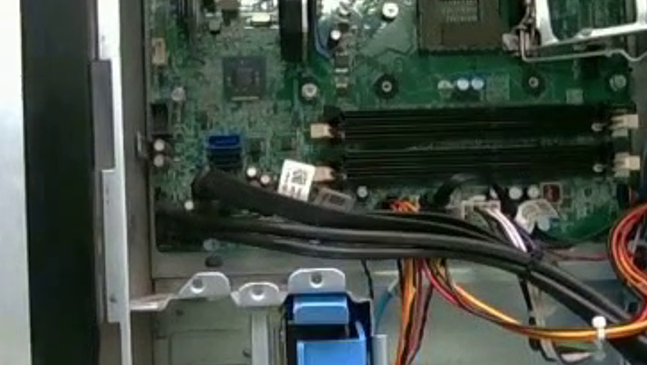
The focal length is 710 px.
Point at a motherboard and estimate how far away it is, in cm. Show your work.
Pixel: (379, 2)
Endpoints: (147, 33), (596, 33)
Size in the image = 596 - 147 = 449 px
Real size: about 22.0 cm
Distance = focal length * real size / size in the image = 710 * 22.0 / 449 = 34.8 cm
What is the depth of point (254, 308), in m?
0.216
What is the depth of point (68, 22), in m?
0.198
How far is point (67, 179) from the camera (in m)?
0.198
